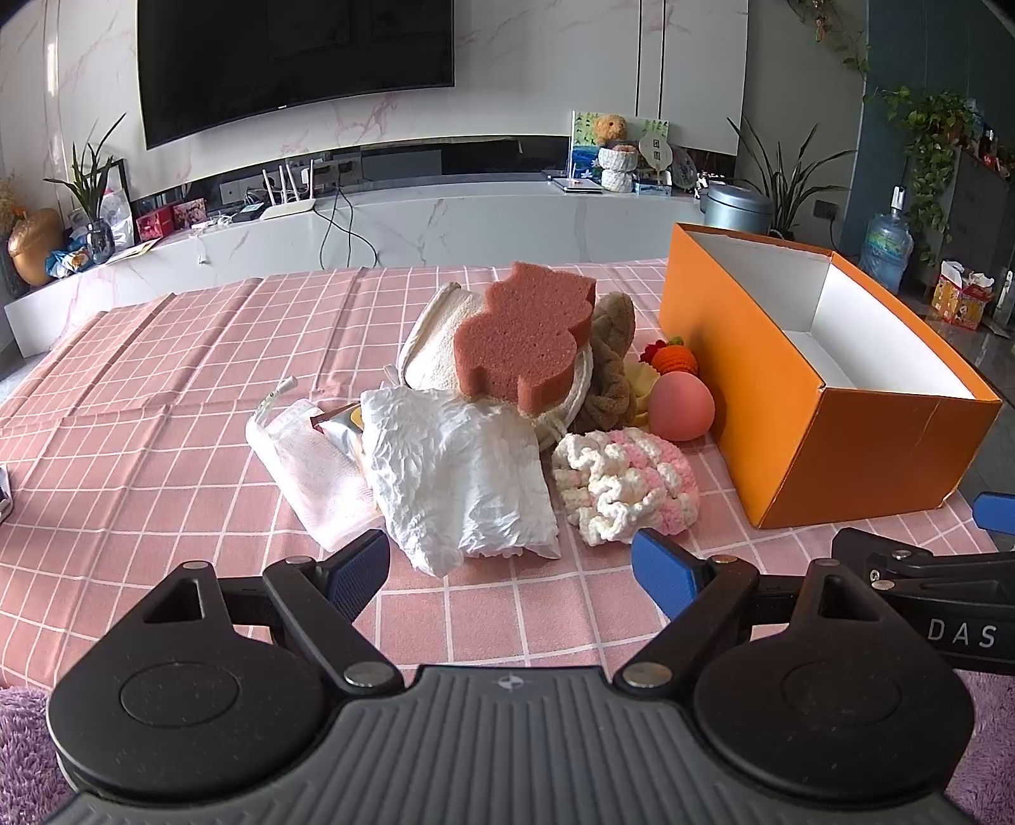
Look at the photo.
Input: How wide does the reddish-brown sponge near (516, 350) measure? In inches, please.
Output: 2.9 in
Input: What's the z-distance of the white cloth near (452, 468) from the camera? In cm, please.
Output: 26.1 cm
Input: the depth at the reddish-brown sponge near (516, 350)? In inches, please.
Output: 11.1 in
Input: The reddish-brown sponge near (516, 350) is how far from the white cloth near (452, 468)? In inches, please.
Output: 3.1 in
